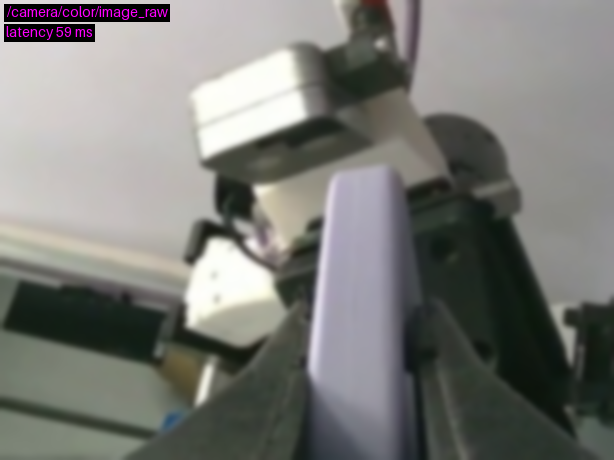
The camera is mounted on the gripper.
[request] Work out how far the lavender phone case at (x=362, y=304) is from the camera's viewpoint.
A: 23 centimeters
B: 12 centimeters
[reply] B
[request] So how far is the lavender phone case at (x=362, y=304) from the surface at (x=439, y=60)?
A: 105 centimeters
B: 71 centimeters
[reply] B
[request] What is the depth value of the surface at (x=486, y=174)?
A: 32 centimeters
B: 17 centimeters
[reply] A
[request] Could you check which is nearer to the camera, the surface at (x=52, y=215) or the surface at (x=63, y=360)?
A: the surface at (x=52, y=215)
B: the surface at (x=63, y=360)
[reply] A
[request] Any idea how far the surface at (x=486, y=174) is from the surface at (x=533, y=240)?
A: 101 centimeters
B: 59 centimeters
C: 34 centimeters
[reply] B
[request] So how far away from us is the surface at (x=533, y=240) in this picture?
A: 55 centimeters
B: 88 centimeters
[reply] B
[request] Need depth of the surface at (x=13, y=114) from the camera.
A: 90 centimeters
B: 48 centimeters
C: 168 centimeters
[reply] A
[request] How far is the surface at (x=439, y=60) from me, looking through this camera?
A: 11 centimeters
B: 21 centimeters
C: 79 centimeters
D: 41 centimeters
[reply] C
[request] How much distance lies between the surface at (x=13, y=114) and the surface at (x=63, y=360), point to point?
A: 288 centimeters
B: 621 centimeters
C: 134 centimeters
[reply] A
